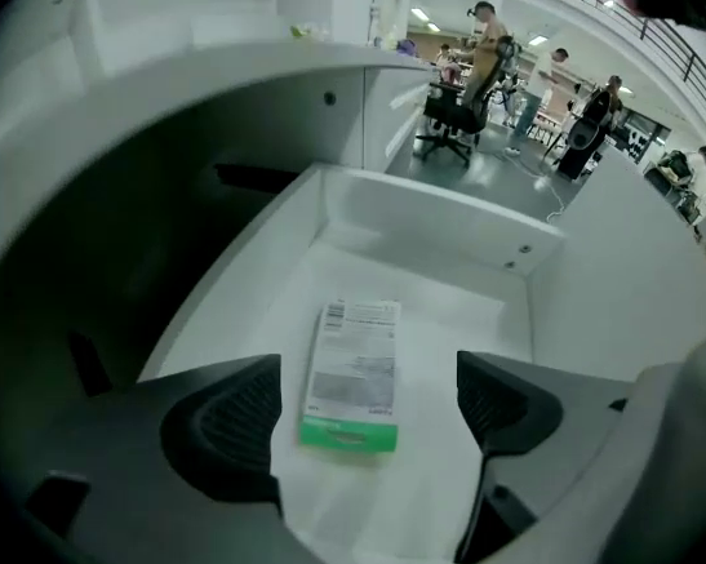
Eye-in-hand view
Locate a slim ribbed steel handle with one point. slim ribbed steel handle not found
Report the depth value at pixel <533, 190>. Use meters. 1.41 m
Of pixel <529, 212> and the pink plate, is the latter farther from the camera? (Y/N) not in frame
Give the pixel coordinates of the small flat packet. <351, 377>
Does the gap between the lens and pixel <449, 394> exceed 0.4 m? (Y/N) N
